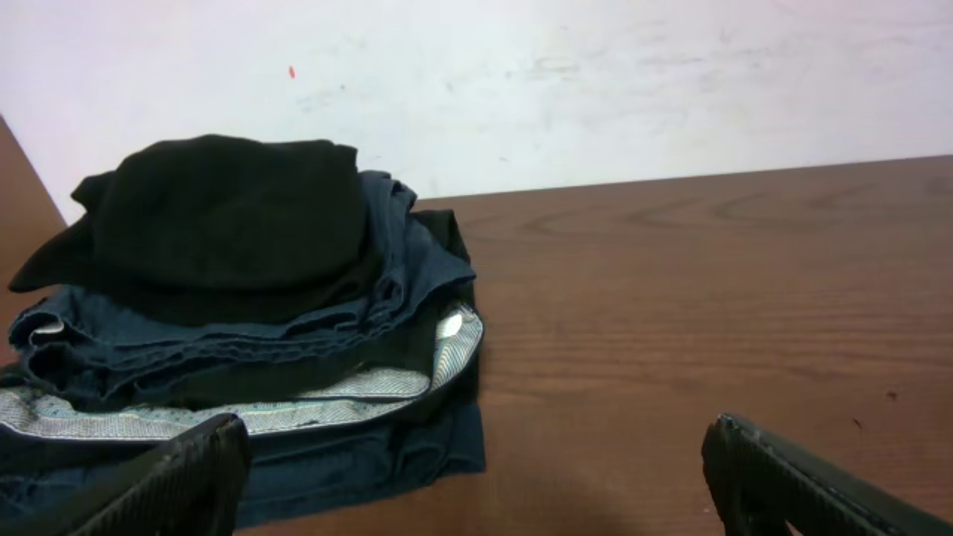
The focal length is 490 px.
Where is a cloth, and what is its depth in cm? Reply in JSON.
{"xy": [100, 355], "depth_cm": 25.0}
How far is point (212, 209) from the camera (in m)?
0.311
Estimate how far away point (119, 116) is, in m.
0.561
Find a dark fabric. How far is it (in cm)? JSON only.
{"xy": [219, 237], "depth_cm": 30.0}
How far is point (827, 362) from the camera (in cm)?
32.4
